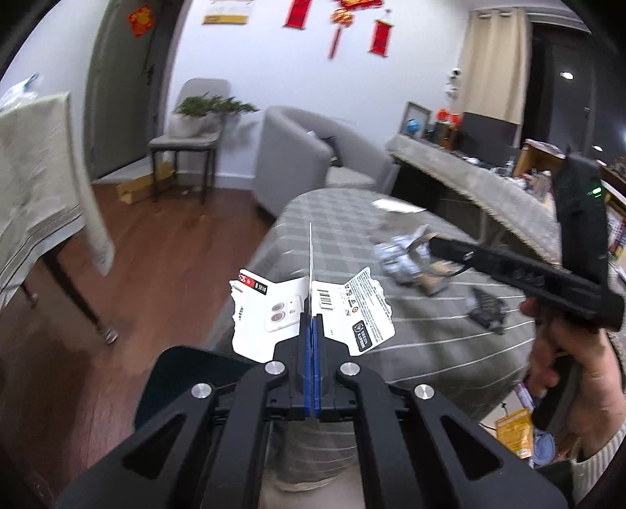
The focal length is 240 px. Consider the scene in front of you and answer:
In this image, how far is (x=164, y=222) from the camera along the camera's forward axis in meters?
1.158

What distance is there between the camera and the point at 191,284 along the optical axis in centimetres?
86.6

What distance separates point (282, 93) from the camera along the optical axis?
1.361 metres

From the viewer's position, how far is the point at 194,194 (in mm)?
1489

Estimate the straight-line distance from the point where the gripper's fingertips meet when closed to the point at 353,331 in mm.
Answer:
31

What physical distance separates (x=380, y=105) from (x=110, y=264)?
73.67 inches

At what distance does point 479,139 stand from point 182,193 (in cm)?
216.2

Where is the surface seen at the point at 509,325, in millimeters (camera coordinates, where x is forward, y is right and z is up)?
(248, 286, -95)

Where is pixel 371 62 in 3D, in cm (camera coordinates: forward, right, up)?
(126.9, 43.9, 142.9)

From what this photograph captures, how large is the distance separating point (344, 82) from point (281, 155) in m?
0.888

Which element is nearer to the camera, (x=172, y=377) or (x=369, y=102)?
(x=172, y=377)

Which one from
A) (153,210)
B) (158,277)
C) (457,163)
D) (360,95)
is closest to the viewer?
(158,277)

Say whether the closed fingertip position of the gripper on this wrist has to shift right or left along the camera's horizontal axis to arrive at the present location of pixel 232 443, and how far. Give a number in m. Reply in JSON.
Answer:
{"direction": "left", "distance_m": 0.020}

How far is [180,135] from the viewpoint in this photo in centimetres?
110.4

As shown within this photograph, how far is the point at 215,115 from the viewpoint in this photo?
1239mm

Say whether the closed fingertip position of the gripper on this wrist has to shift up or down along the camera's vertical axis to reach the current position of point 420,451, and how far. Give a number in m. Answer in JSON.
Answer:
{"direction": "down", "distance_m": 0.022}

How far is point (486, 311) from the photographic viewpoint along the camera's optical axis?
237 mm

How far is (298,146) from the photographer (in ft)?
3.198

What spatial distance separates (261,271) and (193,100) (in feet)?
4.196

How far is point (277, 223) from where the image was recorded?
1.076ft

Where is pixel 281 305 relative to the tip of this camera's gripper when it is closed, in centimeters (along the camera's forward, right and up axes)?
(2.1, -1.8, 0.5)

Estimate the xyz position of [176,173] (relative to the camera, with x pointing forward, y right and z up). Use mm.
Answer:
(1479, -985, 626)

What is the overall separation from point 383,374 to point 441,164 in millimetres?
1385

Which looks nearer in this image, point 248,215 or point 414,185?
point 248,215

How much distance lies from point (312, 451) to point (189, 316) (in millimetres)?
676

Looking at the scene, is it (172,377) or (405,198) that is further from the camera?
(405,198)

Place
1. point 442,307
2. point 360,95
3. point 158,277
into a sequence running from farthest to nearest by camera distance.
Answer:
point 360,95 > point 158,277 > point 442,307
